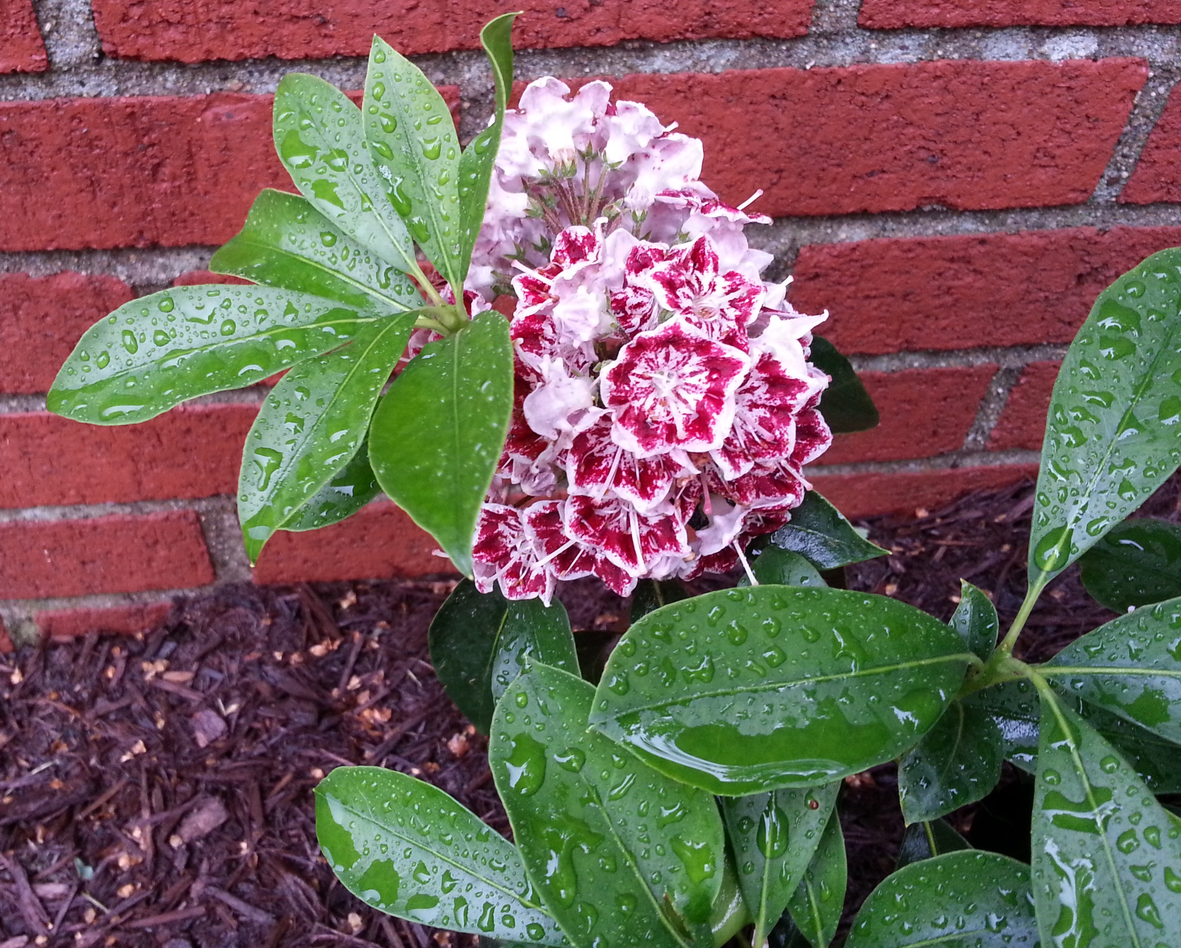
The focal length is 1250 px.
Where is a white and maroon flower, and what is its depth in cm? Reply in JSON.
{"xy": [672, 390], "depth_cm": 22.6}
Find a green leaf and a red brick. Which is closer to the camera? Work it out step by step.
Green leaf: at (778, 685), depth: about 22.1 cm
Red brick: at (905, 130), depth: about 38.3 cm
Comparison: 22.1 < 38.3
Answer: green leaf
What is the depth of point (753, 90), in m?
0.368
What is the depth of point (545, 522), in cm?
25.4
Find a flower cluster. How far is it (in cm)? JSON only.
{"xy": [634, 358], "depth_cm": 22.7}
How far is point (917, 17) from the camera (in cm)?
36.3
